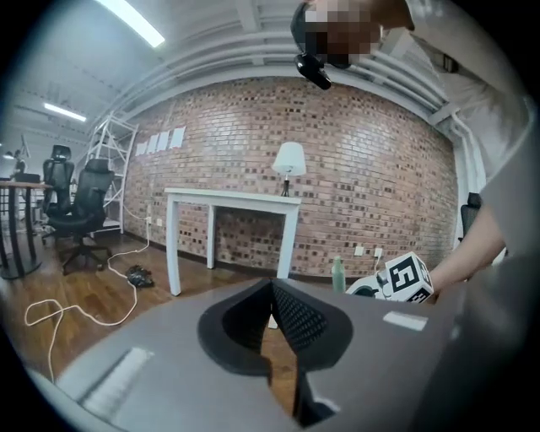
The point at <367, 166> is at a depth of 107.7 cm.
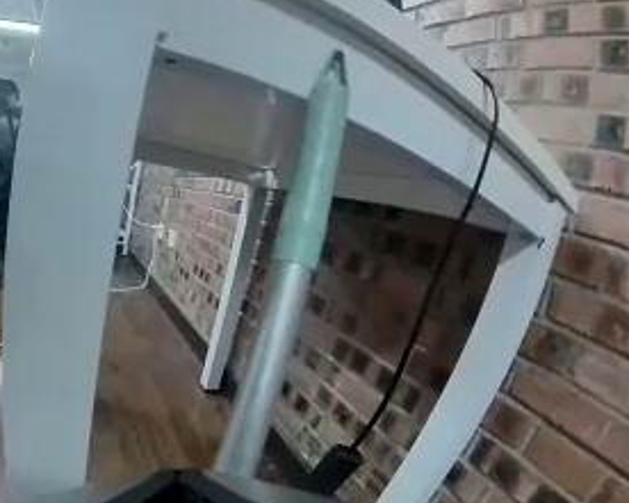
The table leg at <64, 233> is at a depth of 12.1 cm.
